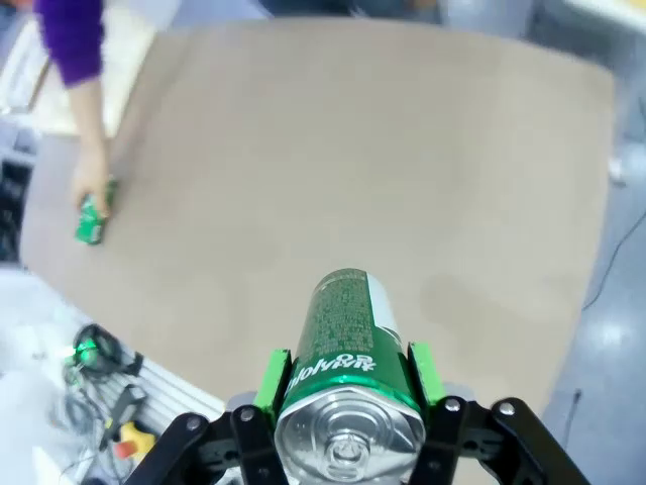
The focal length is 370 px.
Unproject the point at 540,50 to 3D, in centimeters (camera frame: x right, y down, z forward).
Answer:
(28.9, -26.6, 37.1)

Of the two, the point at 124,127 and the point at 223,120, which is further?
the point at 124,127

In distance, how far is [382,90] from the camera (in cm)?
44.2

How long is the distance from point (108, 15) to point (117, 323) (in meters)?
0.57

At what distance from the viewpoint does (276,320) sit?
0.47 m

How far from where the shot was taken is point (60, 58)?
14.79 inches

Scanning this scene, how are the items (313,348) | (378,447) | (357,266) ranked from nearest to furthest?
(378,447) < (313,348) < (357,266)

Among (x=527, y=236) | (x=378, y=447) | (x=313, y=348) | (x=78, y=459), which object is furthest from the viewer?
(x=78, y=459)

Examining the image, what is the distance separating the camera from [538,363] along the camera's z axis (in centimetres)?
35.8

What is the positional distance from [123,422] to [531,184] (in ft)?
2.99

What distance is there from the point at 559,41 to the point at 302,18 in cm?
97.5

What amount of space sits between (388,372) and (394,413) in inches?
0.60

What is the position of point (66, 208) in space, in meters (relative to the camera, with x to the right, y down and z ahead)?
(-0.583, -0.093, 0.672)

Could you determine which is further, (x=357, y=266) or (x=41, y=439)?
(x=41, y=439)

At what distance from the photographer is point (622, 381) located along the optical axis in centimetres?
96.5

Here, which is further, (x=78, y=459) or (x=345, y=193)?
(x=78, y=459)

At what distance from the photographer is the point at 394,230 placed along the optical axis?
42.7 centimetres

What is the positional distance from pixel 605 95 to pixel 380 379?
1.591 feet

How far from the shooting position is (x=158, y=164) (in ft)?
1.86

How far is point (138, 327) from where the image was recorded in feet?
1.85

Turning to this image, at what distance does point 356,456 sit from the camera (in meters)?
0.10

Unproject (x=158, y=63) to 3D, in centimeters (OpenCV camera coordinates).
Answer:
(-32.4, -36.6, 59.6)

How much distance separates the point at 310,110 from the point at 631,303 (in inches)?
51.82
